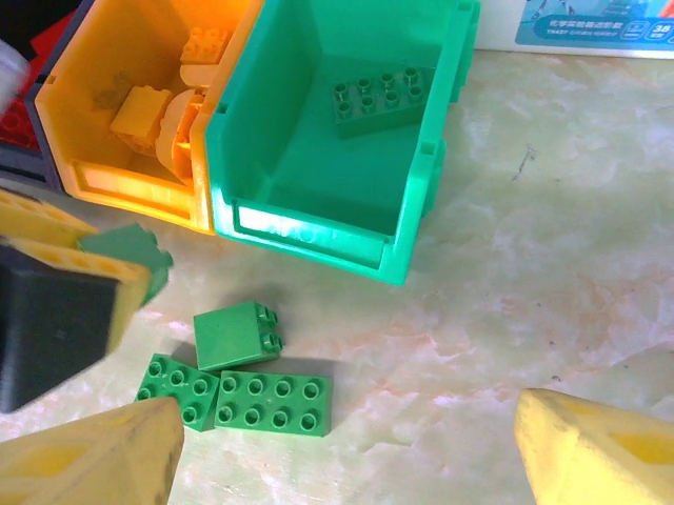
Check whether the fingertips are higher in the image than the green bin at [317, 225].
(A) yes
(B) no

B

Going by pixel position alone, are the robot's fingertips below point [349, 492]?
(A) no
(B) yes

A

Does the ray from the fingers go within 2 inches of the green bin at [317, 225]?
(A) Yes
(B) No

A

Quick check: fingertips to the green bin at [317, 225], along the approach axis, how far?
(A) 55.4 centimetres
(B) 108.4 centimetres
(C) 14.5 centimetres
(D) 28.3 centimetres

C

